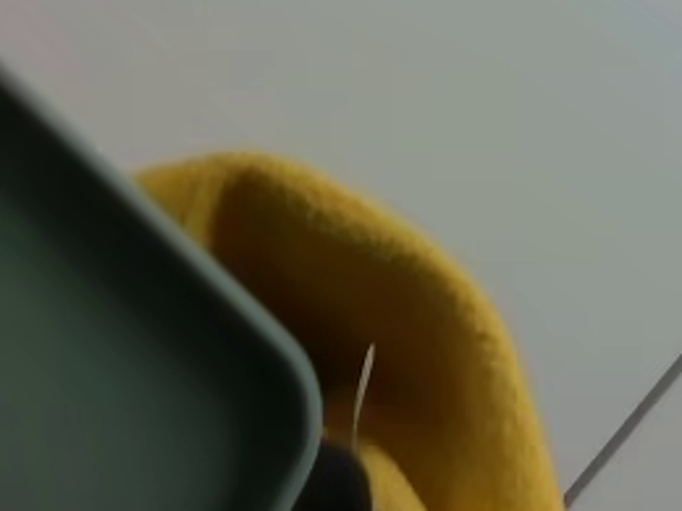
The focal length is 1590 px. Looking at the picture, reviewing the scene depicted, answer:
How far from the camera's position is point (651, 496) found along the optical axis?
529mm

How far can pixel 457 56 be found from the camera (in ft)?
1.639

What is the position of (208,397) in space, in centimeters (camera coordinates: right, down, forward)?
(-1.4, 1.5, 17.1)

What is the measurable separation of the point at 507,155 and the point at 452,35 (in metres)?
0.042

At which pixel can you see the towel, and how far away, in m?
(418, 376), 0.258 m

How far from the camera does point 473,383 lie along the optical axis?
251mm

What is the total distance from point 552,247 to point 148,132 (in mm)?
136

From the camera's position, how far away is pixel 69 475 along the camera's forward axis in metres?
0.168

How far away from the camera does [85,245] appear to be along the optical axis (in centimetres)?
16.7

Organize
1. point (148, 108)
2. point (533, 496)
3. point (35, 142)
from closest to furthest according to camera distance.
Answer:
point (35, 142) < point (533, 496) < point (148, 108)

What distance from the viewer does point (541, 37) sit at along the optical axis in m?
0.507

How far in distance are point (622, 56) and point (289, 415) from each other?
0.368 metres

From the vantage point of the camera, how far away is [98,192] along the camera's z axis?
0.165 metres

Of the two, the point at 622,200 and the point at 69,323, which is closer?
the point at 69,323

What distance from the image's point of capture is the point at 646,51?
1.698 ft

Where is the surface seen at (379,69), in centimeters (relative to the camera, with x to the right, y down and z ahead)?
(1.2, -5.8, 49.2)

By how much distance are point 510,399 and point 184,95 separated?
24.6 cm

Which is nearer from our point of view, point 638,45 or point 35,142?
point 35,142
